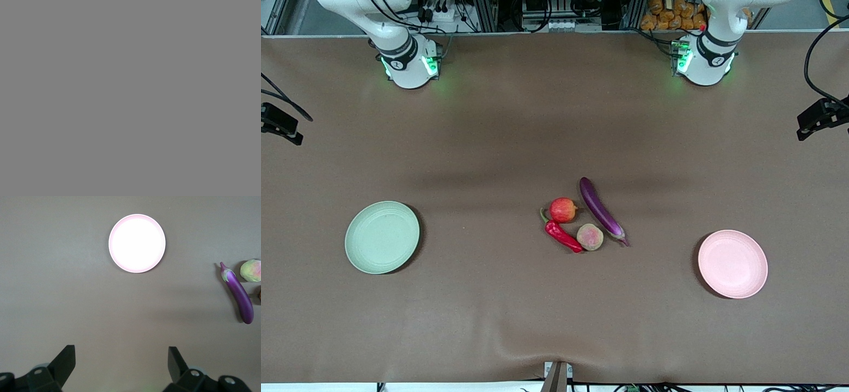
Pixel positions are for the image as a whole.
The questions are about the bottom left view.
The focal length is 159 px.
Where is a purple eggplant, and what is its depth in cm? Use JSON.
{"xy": [238, 294], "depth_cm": 54.7}
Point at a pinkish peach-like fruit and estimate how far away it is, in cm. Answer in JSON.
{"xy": [251, 270], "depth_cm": 51.8}
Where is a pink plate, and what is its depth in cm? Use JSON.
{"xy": [137, 243], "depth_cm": 56.6}
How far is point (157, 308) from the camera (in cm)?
60.8
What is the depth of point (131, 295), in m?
0.605
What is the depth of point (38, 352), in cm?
66.7
